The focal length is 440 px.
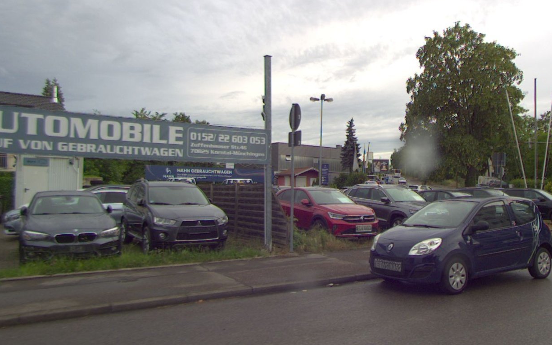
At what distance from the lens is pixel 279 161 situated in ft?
245

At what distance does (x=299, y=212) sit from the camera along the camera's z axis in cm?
1248

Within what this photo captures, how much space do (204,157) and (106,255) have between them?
2718 mm

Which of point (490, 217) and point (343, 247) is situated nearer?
point (490, 217)

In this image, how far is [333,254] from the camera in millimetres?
9578

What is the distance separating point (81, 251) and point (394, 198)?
8869 mm

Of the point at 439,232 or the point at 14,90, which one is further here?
the point at 14,90

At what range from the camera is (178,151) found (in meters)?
9.67

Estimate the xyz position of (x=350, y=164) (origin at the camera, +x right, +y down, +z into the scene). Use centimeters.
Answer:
(1311, -141, 7634)

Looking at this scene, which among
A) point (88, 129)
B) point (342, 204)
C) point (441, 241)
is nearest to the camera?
point (441, 241)

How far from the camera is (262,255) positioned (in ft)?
31.6

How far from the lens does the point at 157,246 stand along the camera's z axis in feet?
31.0

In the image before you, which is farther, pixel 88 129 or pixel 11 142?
pixel 88 129

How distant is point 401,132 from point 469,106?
7848mm

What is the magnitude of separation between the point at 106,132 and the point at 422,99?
33431mm

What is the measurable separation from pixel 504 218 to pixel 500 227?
0.40 m

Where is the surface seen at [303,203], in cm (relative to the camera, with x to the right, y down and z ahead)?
(78, 84, 1235)

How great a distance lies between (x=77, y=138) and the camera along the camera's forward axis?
343 inches

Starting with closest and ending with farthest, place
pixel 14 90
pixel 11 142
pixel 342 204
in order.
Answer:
pixel 11 142
pixel 342 204
pixel 14 90

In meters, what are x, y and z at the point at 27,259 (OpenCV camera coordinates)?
(-4.31, 1.47, 8.19)

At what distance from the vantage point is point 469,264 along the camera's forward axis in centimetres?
676

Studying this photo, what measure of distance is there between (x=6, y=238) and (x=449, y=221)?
1193 centimetres

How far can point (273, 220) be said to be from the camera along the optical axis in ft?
35.9
